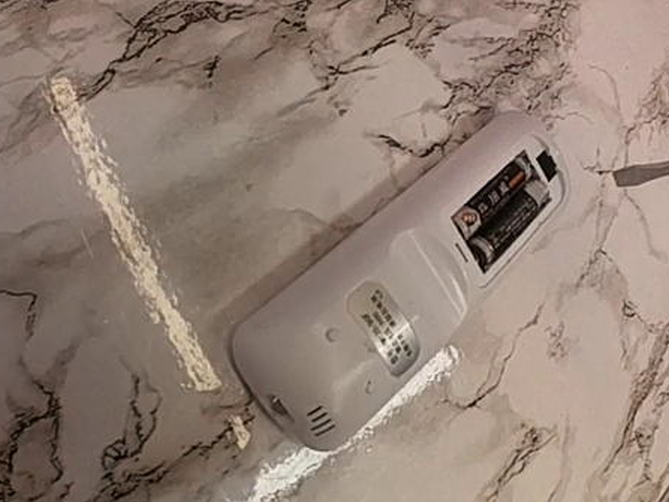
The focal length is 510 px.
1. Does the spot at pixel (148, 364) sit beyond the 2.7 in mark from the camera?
yes
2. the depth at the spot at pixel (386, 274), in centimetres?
13.7 cm
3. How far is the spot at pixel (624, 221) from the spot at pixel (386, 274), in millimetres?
161 mm
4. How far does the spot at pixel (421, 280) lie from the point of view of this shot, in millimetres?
141 mm
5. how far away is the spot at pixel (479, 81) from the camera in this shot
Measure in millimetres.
189 mm
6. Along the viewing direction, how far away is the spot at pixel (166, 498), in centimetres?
12.5 cm
